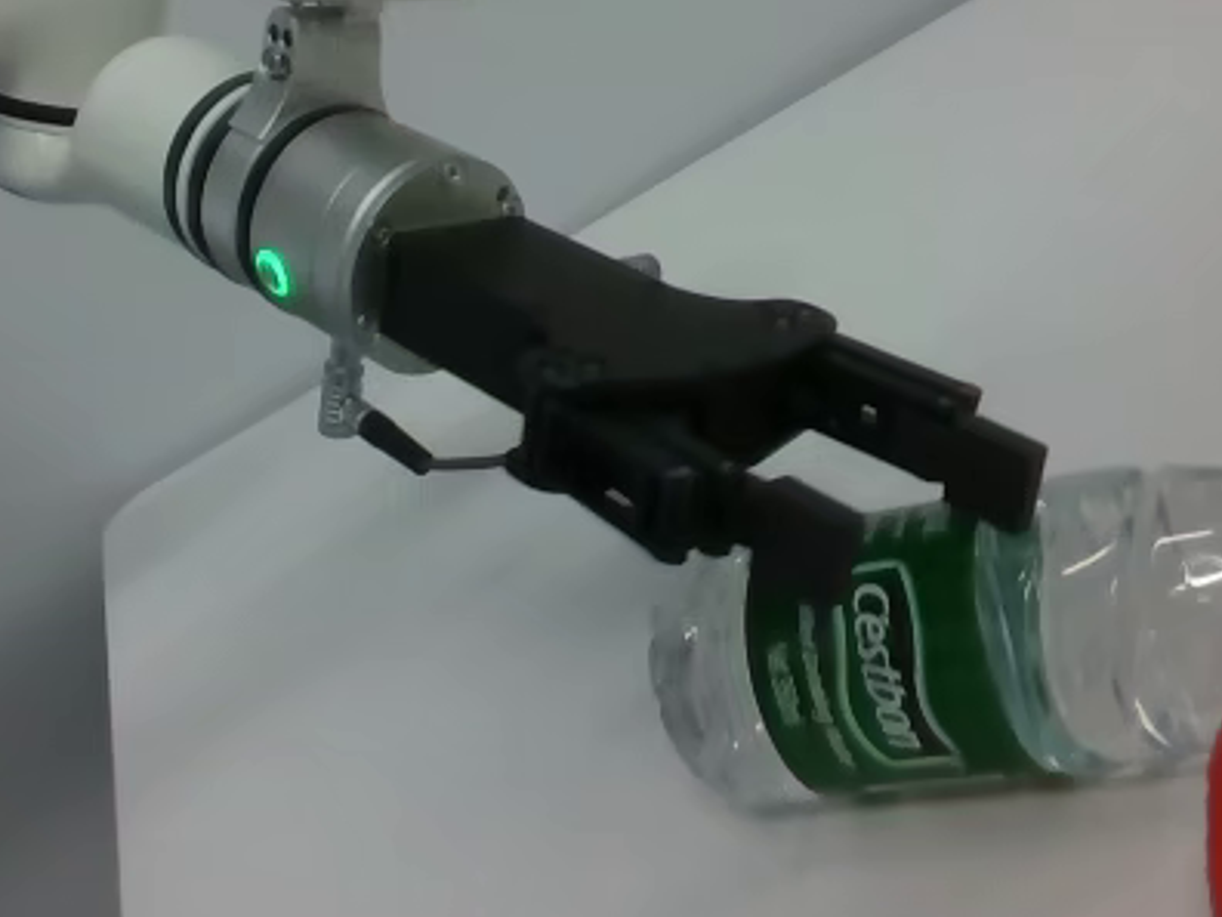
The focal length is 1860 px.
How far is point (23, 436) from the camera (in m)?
0.85
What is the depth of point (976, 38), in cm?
86.2
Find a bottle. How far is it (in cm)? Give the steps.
Pixel: (1075, 649)
Edges: (1046, 487), (1088, 778)
Size in the image = sqrt((1088 - 1046)^2 + (778 - 487)^2) = 294 px
Actual size ≈ 5.8 cm
Distance from the camera = focal length * actual size / size in the image = 1860 * 5.8 / 294 = 36.7 cm
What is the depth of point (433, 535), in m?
0.67
